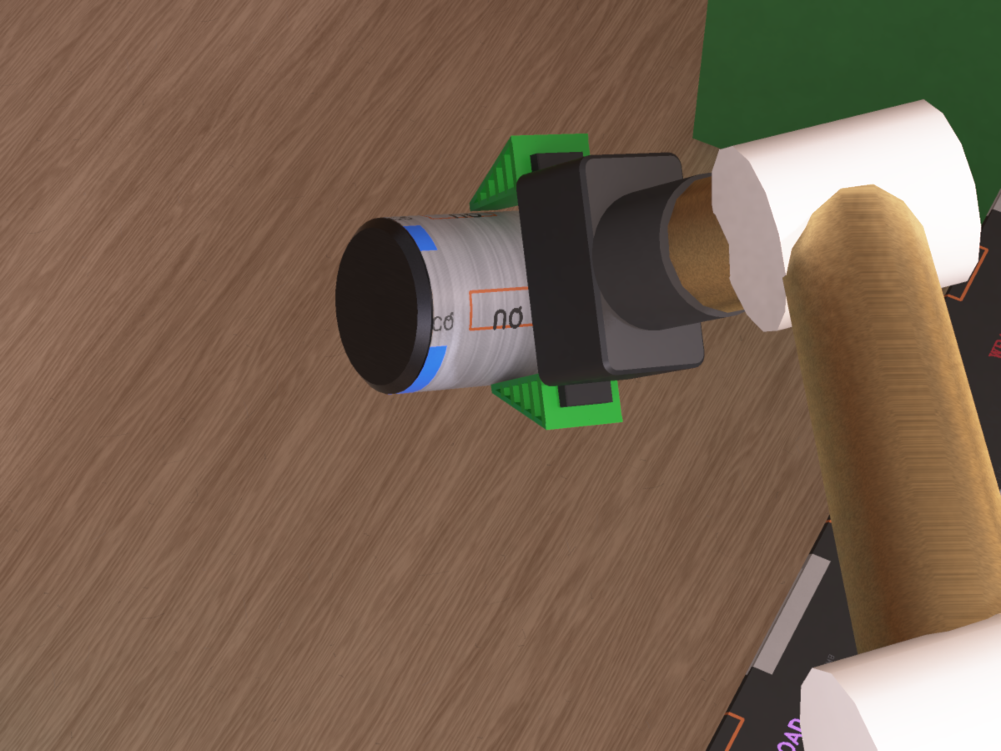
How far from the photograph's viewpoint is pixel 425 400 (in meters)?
2.665

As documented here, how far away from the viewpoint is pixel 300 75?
2.933 m

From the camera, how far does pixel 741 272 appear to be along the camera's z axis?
98.6 cm

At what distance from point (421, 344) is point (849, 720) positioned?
1.388ft

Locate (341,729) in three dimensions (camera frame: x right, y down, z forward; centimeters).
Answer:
(-14.1, 31.5, 243.4)

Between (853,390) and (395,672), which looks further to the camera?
(395,672)

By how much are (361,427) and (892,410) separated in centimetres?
182.3

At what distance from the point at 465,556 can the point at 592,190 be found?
1.507 m

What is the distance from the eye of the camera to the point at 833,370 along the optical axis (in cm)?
87.0

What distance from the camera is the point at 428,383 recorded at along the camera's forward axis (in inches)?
44.78

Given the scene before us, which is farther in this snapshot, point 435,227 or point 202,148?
point 202,148

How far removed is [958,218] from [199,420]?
175.2 cm

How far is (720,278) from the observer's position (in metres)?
1.004

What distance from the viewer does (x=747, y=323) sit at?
273.4 centimetres

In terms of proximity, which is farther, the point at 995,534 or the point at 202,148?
the point at 202,148

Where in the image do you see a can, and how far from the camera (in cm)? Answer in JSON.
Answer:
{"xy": [436, 302], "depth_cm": 111.6}

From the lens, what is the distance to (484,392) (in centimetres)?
267.3

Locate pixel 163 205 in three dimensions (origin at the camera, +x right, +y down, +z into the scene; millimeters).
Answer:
(-346, -174, 2814)
